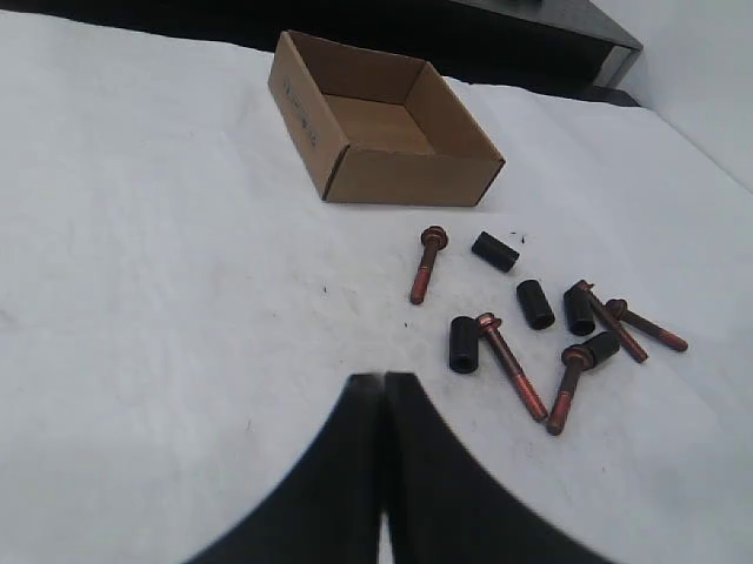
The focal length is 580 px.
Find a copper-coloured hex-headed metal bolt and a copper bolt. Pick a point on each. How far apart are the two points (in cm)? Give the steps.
Copper-coloured hex-headed metal bolt: pixel (487, 322), depth ~ 37.5 cm
Copper bolt: pixel (618, 306), depth ~ 43.9 cm
Offset across the image ~ 11.0 cm
Depth offset = 43.9 - 37.5 = 6.4 cm
Straight-line distance = sqrt(offset across the image**2 + depth offset**2) = sqrt(11.0**2 + 6.4**2) = 12.7 cm
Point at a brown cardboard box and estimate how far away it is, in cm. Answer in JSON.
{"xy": [382, 134], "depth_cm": 51.8}
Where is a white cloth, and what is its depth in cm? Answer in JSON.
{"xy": [192, 306], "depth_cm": 30.7}
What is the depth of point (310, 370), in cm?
30.7
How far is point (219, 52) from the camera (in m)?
0.503
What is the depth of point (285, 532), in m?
0.067
